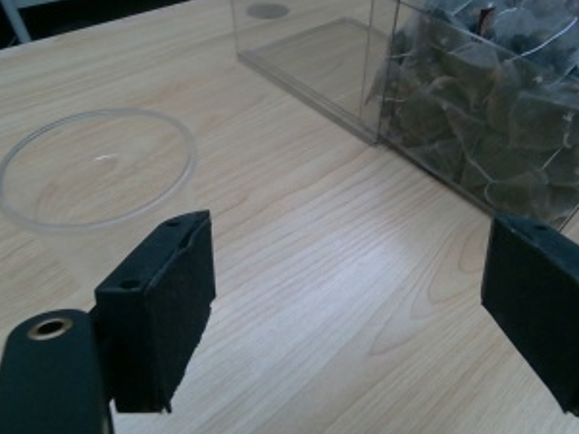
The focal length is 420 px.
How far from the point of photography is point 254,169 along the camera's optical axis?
29.4 centimetres

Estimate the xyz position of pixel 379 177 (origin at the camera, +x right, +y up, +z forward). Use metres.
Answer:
(0.063, 0.027, 0.287)

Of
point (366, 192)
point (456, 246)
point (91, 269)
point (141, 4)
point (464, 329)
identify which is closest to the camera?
point (91, 269)

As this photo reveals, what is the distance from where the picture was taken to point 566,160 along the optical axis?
0.688 feet

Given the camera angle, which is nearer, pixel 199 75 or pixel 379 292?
pixel 379 292

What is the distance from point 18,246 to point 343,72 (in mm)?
237

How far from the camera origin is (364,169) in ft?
0.96

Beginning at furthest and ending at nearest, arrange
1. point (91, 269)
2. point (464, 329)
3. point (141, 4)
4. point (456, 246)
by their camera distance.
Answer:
point (141, 4) → point (456, 246) → point (464, 329) → point (91, 269)

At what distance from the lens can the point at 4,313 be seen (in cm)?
21.9

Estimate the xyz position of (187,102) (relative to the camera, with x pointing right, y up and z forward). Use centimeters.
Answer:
(-8.5, 9.6, 35.5)

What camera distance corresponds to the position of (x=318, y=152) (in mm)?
307

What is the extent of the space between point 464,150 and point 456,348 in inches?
4.81

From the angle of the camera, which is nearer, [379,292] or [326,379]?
[326,379]

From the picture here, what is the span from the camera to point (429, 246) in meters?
0.24

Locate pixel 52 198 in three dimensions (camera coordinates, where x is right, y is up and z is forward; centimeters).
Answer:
(-15.2, 1.2, 27.4)

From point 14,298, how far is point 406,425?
20.6 centimetres

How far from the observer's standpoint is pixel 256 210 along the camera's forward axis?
0.27 m

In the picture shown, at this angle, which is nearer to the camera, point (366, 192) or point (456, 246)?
point (456, 246)

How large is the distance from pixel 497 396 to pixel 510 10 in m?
0.21

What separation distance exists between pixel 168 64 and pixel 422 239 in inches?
11.57

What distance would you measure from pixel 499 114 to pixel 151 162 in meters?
0.23

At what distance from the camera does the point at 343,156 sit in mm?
304

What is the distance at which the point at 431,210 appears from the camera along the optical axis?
26.5cm
